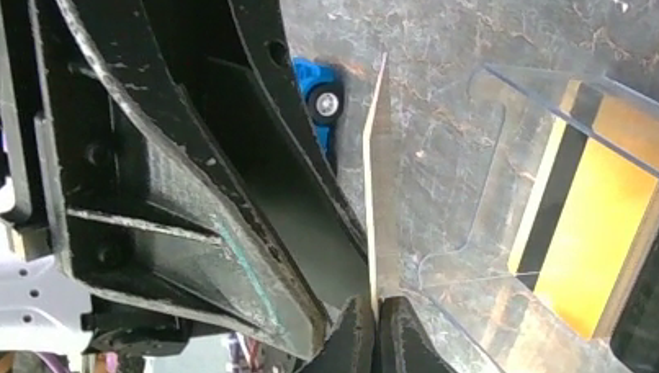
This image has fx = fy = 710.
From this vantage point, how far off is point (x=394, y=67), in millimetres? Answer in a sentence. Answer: Point (x=394, y=67) lies at roughly 416mm from the camera.
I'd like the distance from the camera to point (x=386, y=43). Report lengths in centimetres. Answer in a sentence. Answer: Seen from the camera, point (x=386, y=43) lies at a depth of 42.3cm.
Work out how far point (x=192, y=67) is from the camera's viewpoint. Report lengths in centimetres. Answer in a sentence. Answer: Point (x=192, y=67) sits 20.0cm from the camera.
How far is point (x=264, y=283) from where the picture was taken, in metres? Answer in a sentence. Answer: Point (x=264, y=283) appears at a camera distance of 0.173m.
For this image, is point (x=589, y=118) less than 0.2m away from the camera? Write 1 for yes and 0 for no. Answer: 0
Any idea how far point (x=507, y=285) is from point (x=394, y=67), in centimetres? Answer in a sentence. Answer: The direct distance between point (x=507, y=285) and point (x=394, y=67) works out to 15.2cm.
